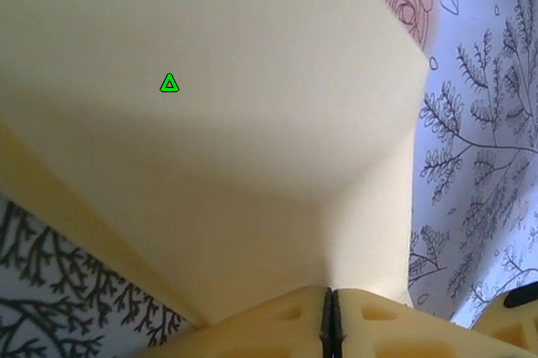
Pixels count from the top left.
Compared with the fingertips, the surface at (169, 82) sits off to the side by 0.8 inches to the left.
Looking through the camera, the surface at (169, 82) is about 2.4 inches away.
